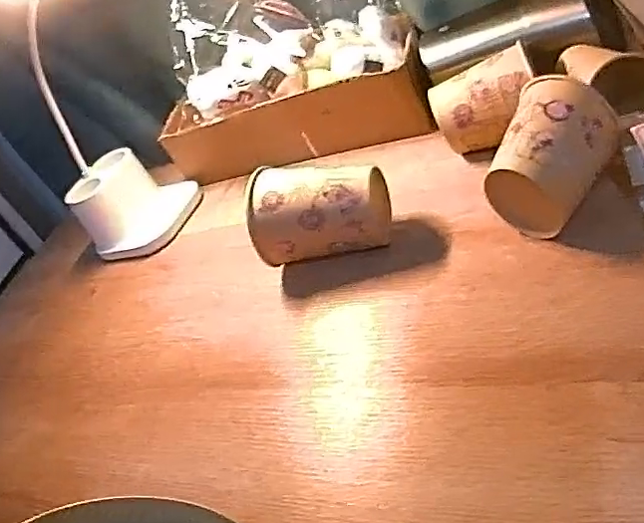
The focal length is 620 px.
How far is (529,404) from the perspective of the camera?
0.280m

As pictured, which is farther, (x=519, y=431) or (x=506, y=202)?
(x=506, y=202)

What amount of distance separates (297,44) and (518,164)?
27.5 centimetres

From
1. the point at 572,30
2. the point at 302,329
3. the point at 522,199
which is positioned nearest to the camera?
the point at 522,199

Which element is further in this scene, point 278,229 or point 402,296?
point 278,229

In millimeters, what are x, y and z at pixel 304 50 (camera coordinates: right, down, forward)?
(-5, -191, 539)

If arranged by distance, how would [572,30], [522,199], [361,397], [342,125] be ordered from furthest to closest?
[342,125]
[572,30]
[522,199]
[361,397]

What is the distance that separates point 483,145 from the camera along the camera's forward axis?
450 millimetres

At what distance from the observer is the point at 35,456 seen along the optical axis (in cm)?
39.4

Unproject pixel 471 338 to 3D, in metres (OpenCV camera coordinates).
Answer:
(0.082, 0.038, 0.327)

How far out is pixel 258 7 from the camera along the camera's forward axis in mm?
549

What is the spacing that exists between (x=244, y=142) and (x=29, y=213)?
337 mm

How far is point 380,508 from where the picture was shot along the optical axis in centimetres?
26.6

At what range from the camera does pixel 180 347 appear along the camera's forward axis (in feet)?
1.396

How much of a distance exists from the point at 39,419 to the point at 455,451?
0.322 m

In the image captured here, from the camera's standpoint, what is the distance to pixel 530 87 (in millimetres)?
378

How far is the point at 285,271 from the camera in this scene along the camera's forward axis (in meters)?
0.447

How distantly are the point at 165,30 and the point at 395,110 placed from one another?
0.858 feet

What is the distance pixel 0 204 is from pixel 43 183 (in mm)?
97

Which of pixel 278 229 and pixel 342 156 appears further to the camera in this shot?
pixel 342 156

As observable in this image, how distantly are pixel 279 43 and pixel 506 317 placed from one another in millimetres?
339

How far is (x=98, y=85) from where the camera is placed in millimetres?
637

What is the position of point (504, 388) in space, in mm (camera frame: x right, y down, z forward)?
(93, 57, 293)
